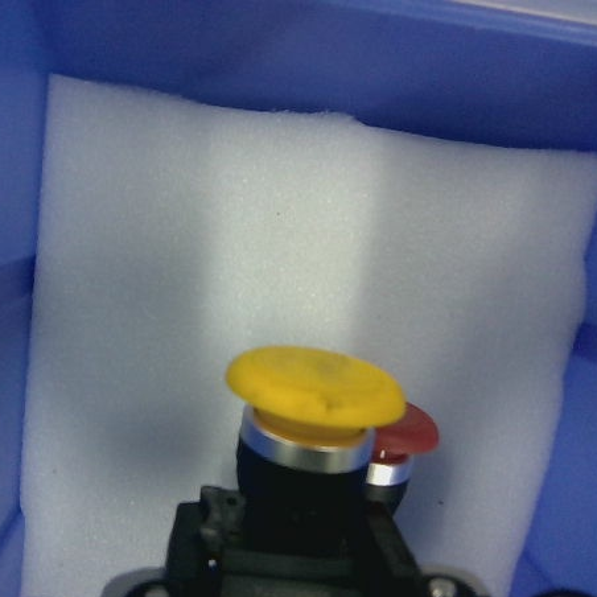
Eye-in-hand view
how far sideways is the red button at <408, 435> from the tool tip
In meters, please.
Compared with the fingertips, the red button at <408, 435> sits off to the side by 0.038 meters right.
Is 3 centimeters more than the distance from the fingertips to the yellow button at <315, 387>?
no
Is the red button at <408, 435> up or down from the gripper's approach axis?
To aim directly at the red button at <408, 435>, the end effector must shift, in its own frame, up.
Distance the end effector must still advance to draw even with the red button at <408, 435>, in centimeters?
Along the tool axis, the red button at <408, 435> sits beyond the tool tip by 1.8 centimeters.
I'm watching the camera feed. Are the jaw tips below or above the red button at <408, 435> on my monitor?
The jaw tips appear below the red button at <408, 435> in the picture.
